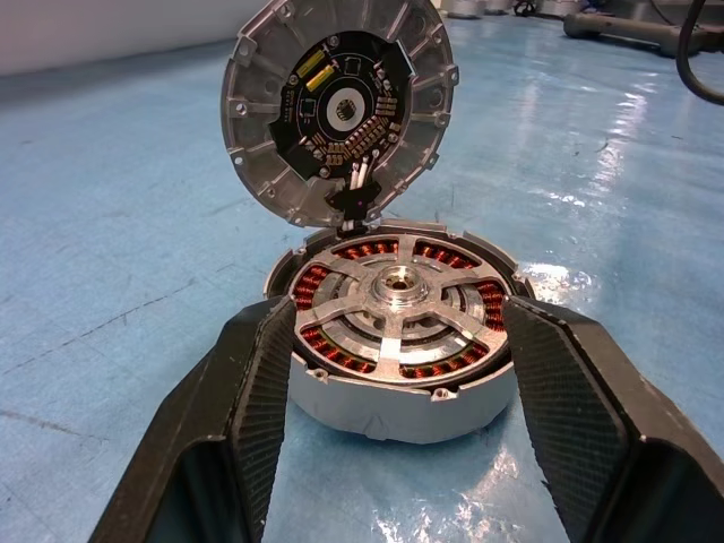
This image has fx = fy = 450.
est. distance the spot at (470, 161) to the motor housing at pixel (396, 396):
9.6in
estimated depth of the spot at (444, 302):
6.1in
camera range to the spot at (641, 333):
7.4in
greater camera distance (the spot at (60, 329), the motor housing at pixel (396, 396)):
the spot at (60, 329)
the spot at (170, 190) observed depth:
11.3in
